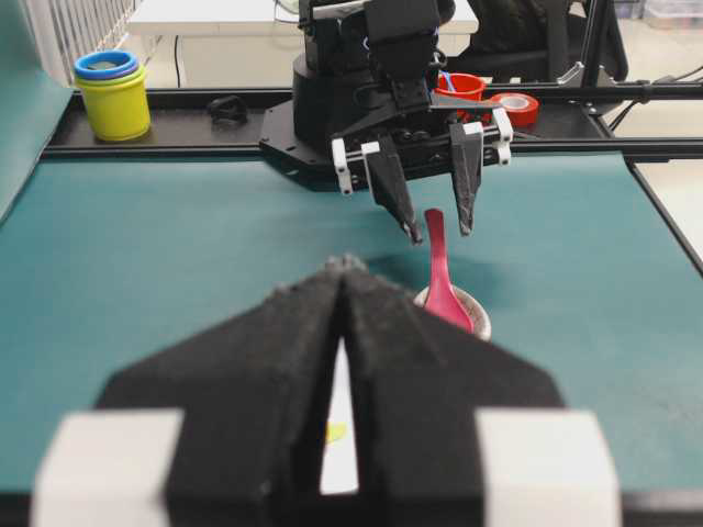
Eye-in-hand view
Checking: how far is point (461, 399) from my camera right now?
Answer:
Its depth is about 2.5 in.
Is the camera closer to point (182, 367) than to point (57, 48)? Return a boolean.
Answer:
true
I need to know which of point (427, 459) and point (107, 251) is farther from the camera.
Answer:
Point (107, 251).
